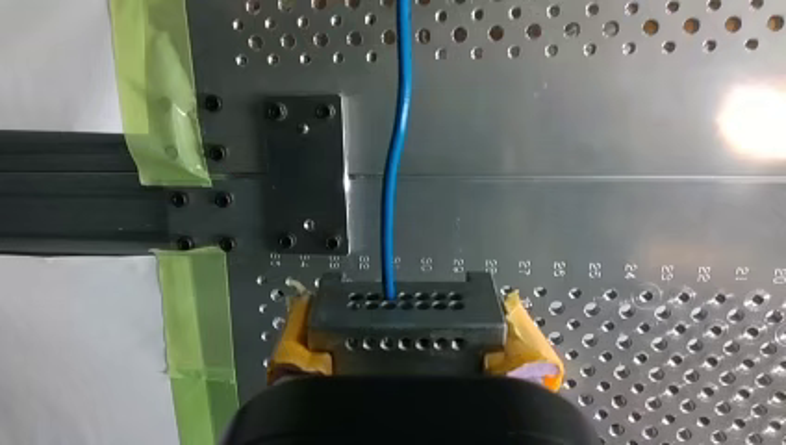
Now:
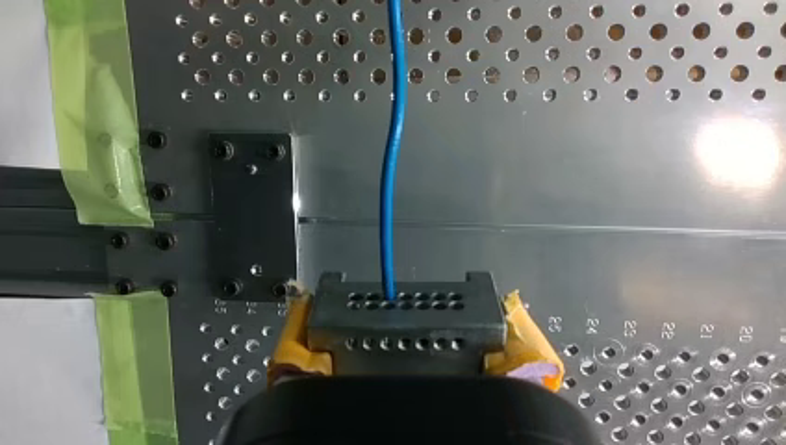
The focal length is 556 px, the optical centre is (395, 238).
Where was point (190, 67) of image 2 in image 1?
[243, 33]
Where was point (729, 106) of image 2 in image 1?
[764, 56]
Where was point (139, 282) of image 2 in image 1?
[199, 239]
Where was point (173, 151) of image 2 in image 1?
[229, 113]
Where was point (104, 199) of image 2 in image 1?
[165, 160]
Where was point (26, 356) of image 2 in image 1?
[94, 311]
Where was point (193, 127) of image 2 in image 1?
[248, 90]
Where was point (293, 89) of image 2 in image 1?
[342, 52]
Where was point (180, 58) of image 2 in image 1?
[235, 25]
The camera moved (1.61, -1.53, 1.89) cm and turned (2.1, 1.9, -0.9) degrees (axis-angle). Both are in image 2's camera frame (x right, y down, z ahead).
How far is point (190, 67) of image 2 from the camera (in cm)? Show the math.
In image 1: (243, 33)
Lens distortion: small
Without the rotation = (243, 33) rotated by (-2.1, -1.9, 0.9) degrees = (228, 52)
Shift in x = 228 - 190 = 38 px
Pixels from centre = 228 - 395 = -167 px
Depth = (focal length * move right - pixels from centre * move ahead) / shift = (556 * 1.61 - (-167) * 1.89) / 38 = (895.16 - (-315.63)) / 38 = 1210.79 / 38 = 31.9 cm
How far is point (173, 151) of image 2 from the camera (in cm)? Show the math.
In image 1: (229, 113)
Lens distortion: small
Without the rotation = (229, 113) rotated by (-2.1, -1.9, 0.9) degrees = (212, 130)
Shift in x = 212 - 173 = 39 px
Pixels from centre = 212 - 395 = -183 px
Depth = (focal length * move right - pixels from centre * move ahead) / shift = (556 * 1.61 - (-183) * 1.89) / 39 = (895.16 - (-345.87)) / 39 = 1241.03 / 39 = 31.8 cm
